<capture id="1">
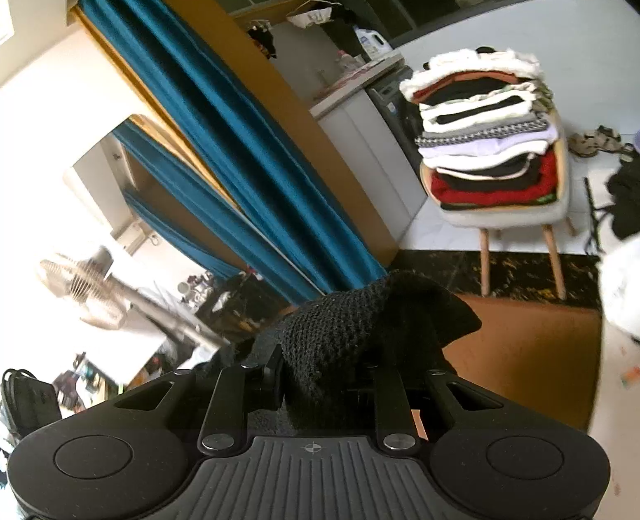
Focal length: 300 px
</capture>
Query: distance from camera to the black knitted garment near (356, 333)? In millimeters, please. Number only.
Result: 94
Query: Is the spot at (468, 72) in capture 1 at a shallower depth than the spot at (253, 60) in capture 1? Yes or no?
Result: yes
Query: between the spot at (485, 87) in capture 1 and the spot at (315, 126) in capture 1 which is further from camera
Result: spot at (315, 126) in capture 1
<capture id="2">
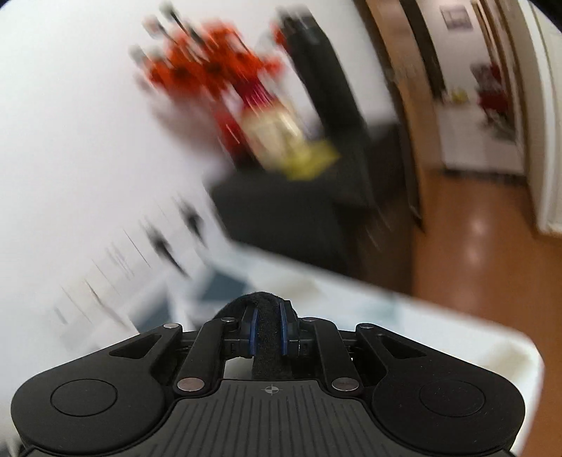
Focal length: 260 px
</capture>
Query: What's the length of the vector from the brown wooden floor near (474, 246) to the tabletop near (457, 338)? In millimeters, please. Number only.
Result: 1551
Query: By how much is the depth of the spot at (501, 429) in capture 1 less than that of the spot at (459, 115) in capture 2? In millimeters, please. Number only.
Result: 1844
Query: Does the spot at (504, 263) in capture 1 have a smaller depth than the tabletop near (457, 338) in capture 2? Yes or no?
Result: no
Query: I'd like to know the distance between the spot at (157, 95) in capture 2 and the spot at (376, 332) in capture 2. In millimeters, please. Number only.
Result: 575
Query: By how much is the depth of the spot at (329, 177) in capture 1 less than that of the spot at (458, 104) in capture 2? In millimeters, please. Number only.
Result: 399
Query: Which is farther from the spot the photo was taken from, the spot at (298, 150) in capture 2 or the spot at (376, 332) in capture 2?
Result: spot at (298, 150) in capture 2
